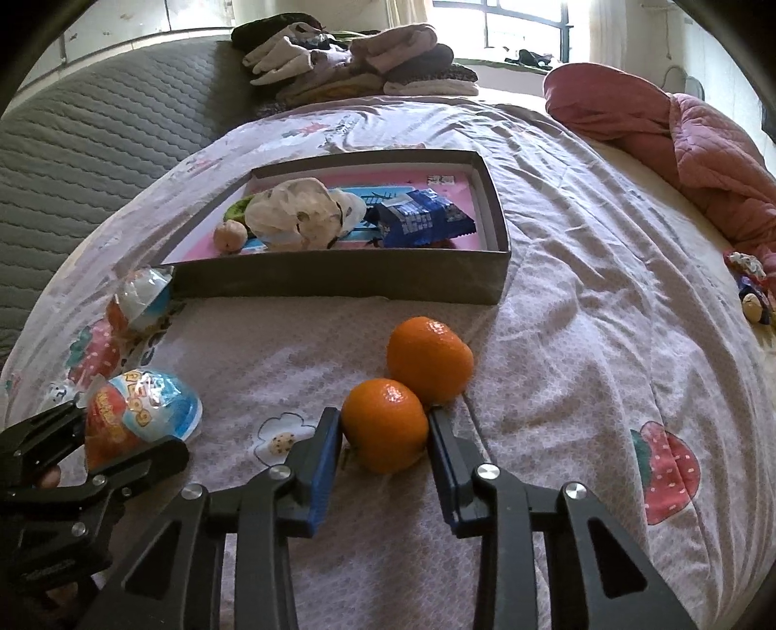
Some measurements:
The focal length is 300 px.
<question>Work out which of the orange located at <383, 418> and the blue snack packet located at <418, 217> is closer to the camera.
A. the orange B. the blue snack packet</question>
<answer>A. the orange</answer>
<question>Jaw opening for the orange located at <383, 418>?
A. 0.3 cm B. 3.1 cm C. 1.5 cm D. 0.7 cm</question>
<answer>B. 3.1 cm</answer>
